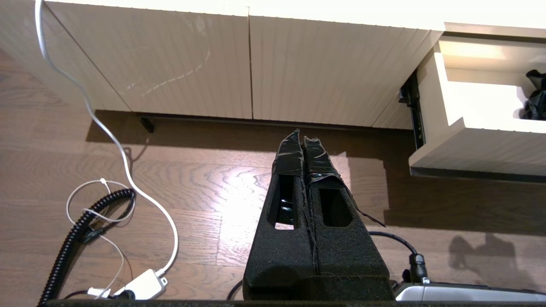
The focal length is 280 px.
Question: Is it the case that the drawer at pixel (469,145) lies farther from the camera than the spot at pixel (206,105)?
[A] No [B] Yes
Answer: A

